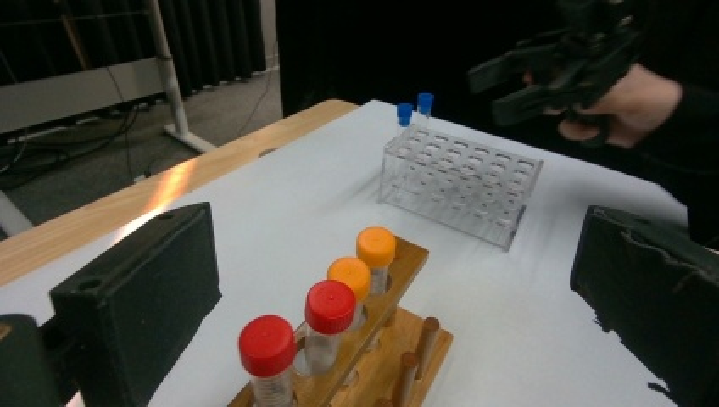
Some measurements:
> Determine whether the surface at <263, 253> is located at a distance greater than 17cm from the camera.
yes
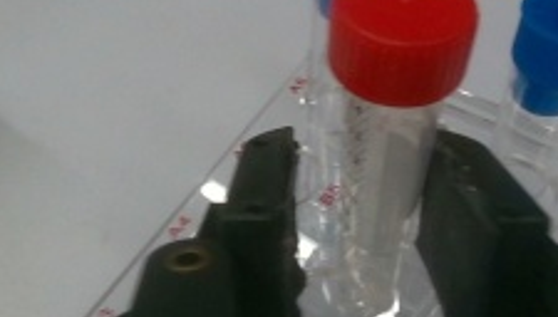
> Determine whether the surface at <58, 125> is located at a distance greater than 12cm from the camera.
yes
